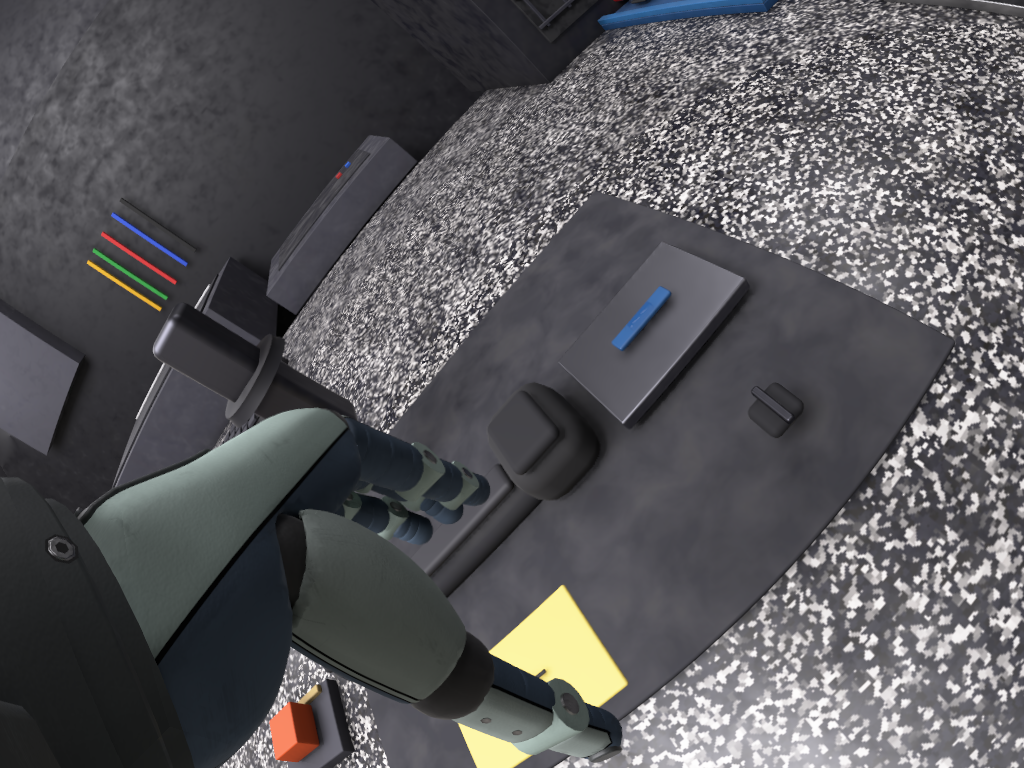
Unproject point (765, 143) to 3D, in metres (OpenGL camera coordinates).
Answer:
(0.247, 0.235, -0.414)

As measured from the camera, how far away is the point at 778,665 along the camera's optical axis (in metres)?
0.221

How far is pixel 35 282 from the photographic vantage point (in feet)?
4.122

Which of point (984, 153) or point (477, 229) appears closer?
point (984, 153)

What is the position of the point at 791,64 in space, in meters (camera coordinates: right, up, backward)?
(0.320, 0.365, -0.437)

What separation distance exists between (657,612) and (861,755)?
0.155 m

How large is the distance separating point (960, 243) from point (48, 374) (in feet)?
7.712

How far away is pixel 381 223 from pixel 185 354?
0.854m

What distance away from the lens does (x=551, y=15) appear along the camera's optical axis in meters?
0.795

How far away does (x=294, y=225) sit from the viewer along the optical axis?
1.634m

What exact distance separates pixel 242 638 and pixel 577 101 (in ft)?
2.841

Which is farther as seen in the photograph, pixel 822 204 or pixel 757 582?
pixel 822 204

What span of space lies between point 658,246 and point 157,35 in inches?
70.39

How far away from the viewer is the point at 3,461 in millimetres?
1429

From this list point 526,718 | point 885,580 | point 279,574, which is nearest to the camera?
point 279,574

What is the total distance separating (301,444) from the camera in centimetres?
9.3

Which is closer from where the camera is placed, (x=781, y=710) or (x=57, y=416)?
(x=781, y=710)

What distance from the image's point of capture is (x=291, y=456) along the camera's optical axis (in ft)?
0.287

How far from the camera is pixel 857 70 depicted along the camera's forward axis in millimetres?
365

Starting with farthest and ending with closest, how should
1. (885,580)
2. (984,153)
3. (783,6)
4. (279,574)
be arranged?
(783,6) → (984,153) → (885,580) → (279,574)

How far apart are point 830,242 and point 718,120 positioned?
243 millimetres

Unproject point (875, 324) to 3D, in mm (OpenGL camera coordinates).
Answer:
(233, 38, -266)

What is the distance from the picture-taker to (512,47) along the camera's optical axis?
2.719 ft
